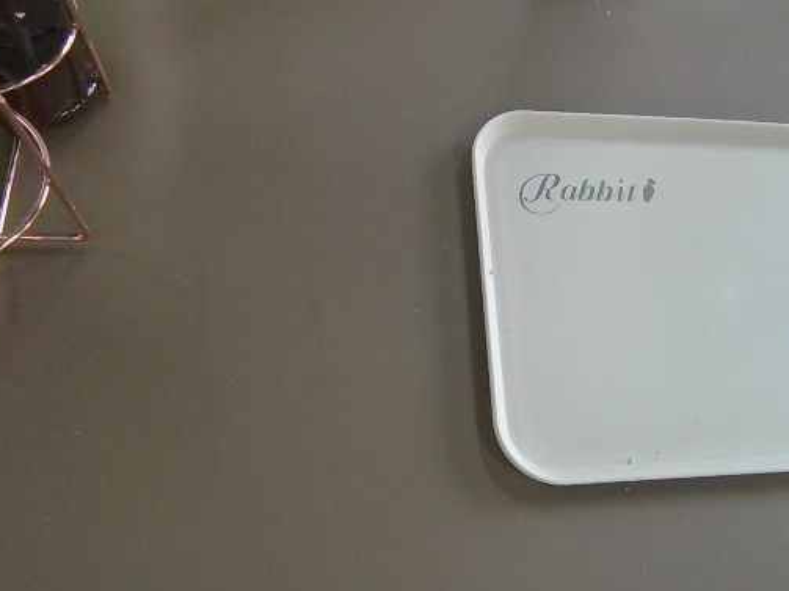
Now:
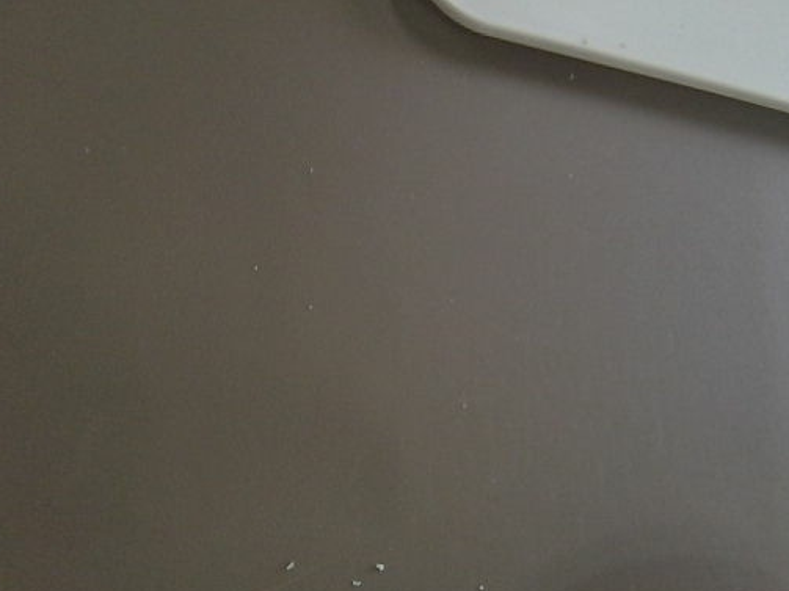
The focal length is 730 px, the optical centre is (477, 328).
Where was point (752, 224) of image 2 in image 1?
[786, 565]
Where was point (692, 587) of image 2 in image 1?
out of view
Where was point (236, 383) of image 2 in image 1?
out of view
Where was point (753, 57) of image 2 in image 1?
[753, 427]
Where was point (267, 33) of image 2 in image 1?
[411, 531]
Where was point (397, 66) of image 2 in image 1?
[504, 525]
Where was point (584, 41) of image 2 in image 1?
[629, 460]
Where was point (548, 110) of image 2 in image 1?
[616, 523]
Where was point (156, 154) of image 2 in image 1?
out of view
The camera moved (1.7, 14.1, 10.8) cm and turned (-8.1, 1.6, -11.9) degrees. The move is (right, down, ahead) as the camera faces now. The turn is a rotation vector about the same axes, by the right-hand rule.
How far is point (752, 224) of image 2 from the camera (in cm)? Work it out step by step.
Same point in image 1: (786, 565)
Lens distortion: small
With the camera's turn undone = (786, 565) rotated by (8.1, -1.6, 11.9) degrees = (709, 507)
Parallax in y = 507 - 224 = 283 px
Pixels from centre = 507 - 328 = 179 px
Depth = (focal length × move down - pixels from centre × move ahead) / parallax = (730 × 14.1 - 179 × 10.8) / 283 = (10293 - 1933.2) / 283 = 8359.8 / 283 = 29.5 cm
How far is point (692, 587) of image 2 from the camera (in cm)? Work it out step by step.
Same point in image 1: out of view, so can't triangulate
Depth by eye ≈ 26.6 cm
